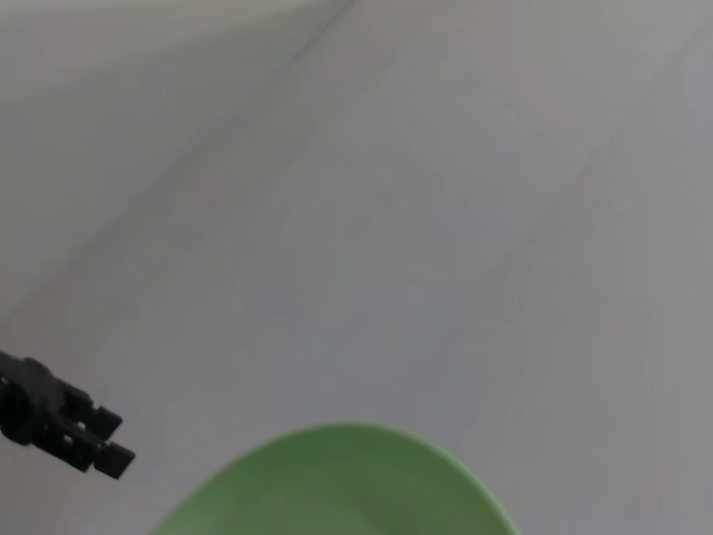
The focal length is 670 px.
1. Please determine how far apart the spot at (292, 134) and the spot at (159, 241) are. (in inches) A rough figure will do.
10
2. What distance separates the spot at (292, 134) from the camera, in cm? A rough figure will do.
102
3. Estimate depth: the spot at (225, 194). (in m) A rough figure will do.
1.02
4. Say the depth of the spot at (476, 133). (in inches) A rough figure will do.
33
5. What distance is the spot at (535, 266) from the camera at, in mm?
719
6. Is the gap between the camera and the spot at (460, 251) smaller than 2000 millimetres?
Yes.
